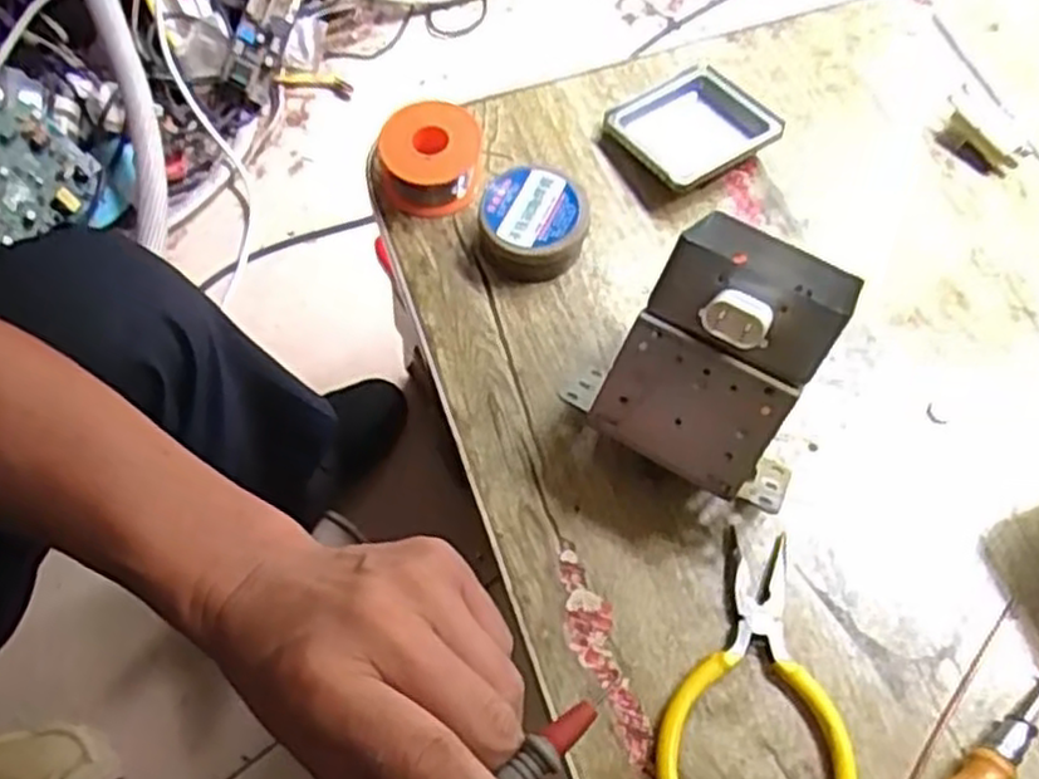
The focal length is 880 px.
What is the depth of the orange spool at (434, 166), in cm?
46.8
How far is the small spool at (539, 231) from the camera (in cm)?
45.0
